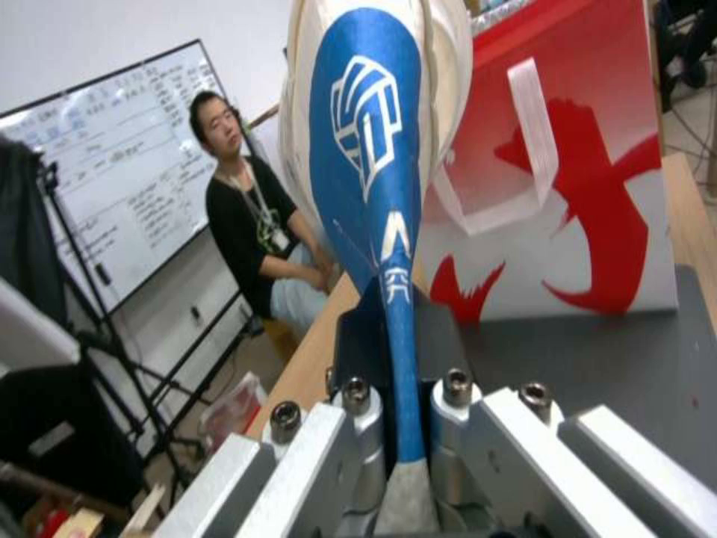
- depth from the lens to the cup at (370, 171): 0.4 feet
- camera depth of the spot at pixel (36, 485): 5.7 feet
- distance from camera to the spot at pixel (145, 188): 7.2 feet
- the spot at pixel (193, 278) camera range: 8.4 feet
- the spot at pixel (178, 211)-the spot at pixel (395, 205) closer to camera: the spot at pixel (395, 205)
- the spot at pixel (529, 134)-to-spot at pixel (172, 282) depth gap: 6.9 feet
